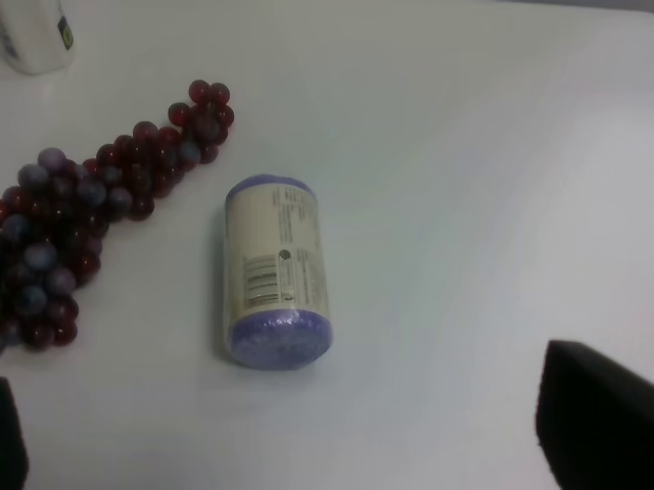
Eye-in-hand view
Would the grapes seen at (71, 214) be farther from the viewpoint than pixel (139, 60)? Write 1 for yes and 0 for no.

0

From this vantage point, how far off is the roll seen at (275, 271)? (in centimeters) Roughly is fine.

36

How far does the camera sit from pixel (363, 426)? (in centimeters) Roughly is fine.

37

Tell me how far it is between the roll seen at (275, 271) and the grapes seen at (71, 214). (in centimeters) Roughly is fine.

14

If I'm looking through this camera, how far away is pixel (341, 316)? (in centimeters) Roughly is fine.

41

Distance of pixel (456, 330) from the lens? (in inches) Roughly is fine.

16

